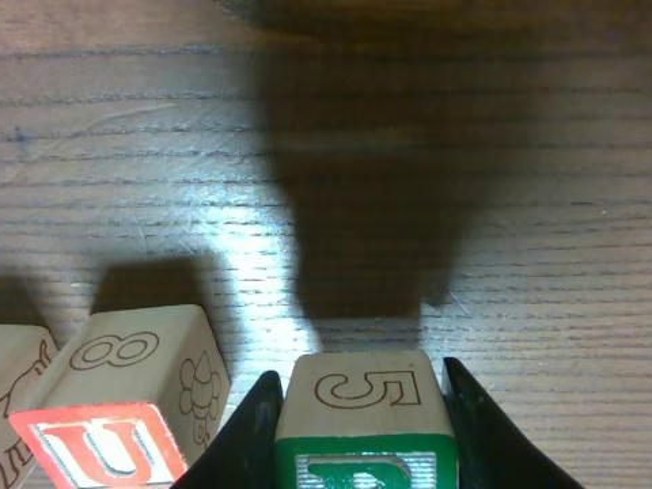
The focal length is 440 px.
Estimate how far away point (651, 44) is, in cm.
7.9
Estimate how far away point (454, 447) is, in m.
0.073
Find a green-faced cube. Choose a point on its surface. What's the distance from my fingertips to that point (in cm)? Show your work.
Where the fingertips would meet: at (348, 404), depth ≈ 9.5 cm
Green-faced cube: at (360, 421), depth ≈ 7.6 cm
Forward = object depth - fingertip depth = 7.6 - 9.5 = -1.9 cm
Right of the fingertips ≈ 0.2 cm
Down from the fingertips ≈ -0.4 cm
Straight-line distance = sqrt(forward^2 + right^2 + down^2) = sqrt((-1.9)^2 + 0.2^2 + (-0.4)^2) = 2.0 cm
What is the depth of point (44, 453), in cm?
8.8
